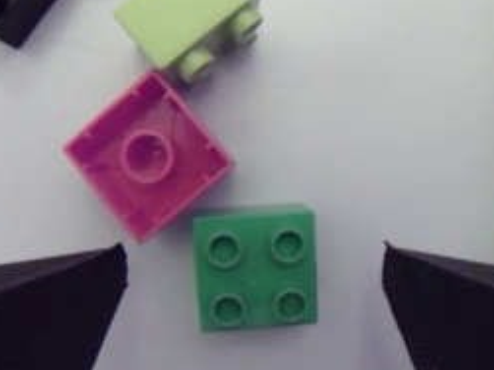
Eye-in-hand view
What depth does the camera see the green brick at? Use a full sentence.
From the viewpoint of this photo, the green brick is 111 mm away.
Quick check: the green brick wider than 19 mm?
yes
